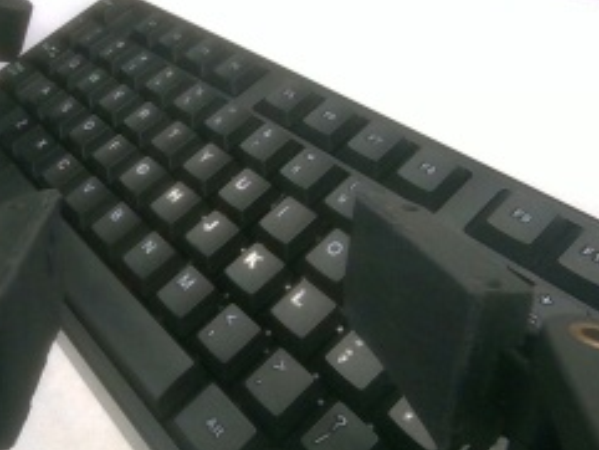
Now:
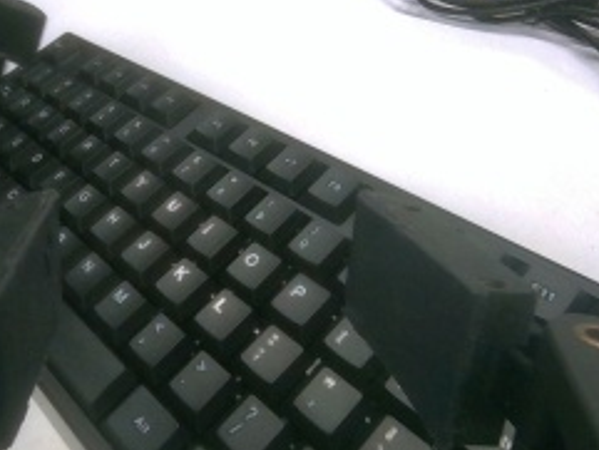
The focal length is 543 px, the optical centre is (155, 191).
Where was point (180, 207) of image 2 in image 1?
[250, 186]
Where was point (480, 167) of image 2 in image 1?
[590, 152]
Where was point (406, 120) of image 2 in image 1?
[499, 95]
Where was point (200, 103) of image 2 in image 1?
[268, 70]
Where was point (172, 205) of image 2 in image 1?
[241, 183]
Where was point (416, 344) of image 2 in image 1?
on the gripper
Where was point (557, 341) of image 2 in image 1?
on the gripper
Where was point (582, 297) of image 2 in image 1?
out of view
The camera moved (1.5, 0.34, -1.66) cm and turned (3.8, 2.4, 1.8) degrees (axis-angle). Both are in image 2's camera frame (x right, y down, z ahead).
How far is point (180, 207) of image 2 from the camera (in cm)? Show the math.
In image 1: (250, 186)
Lens distortion: small
Without the rotation = (250, 186) rotated by (-3.8, -2.4, -1.8) degrees = (227, 219)
Parallax in x = 227 - 180 = 47 px
Pixels from centre = 227 - 155 = 72 px
Depth = (focal length · move right - pixels from centre · move ahead) / parallax = (543 · 1.5 - 72 · (-1.66)) / 47 = (814.5 - (-119.52)) / 47 = 934.02 / 47 = 19.9 cm
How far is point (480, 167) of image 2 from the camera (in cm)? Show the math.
In image 1: (590, 152)
Lens distortion: small
Without the rotation = (590, 152) rotated by (-3.8, -2.4, -1.8) degrees = (552, 176)
Parallax in x = 552 - 480 = 72 px
Pixels from centre = 552 - 155 = 397 px
Depth = (focal length · move right - pixels from centre · move ahead) / parallax = (543 · 1.5 - 397 · (-1.66)) / 72 = (814.5 - (-659.02)) / 72 = 1473.52 / 72 = 20.5 cm
